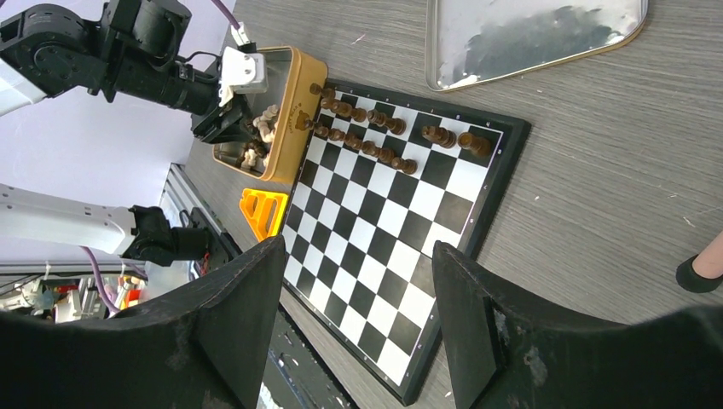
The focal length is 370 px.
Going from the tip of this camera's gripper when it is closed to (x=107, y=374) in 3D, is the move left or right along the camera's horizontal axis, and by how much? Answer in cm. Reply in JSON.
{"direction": "left", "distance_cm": 3.4}

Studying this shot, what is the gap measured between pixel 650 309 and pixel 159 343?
0.969ft

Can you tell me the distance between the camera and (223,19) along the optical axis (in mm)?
796

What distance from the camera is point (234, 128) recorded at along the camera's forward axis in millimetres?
518

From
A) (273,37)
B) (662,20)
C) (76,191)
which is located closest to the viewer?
(662,20)

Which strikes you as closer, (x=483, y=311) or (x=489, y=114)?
(x=483, y=311)

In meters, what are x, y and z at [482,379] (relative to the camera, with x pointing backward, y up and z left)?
(-0.086, -0.041, -0.028)

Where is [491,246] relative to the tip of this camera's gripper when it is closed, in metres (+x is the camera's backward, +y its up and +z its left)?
(-0.176, -0.020, -0.116)

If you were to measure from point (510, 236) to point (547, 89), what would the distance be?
0.416ft

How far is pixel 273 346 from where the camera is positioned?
1.746ft

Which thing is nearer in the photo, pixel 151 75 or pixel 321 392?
pixel 151 75

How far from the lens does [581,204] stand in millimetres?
280

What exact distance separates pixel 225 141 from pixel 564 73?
44.4 cm

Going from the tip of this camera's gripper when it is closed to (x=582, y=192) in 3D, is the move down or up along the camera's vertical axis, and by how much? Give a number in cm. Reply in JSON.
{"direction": "up", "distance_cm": 2.6}

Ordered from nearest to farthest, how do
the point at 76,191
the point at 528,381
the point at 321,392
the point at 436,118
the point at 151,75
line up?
the point at 528,381 < the point at 436,118 < the point at 151,75 < the point at 321,392 < the point at 76,191

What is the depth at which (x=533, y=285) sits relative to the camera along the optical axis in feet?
0.977

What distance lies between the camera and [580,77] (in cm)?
29.0

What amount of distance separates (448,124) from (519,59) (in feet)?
0.270

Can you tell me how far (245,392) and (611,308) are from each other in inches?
10.35

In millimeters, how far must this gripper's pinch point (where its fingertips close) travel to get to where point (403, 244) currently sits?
227

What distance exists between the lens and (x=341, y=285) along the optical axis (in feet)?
1.394

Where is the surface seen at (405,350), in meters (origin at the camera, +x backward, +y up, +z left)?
(-0.356, -0.141, -0.040)

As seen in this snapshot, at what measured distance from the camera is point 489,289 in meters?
0.091

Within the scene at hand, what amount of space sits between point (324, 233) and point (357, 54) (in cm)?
23.2

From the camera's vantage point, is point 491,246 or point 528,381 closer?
point 528,381

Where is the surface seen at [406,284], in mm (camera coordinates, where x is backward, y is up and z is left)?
(-364, -78, -42)

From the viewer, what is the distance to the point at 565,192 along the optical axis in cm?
28.9
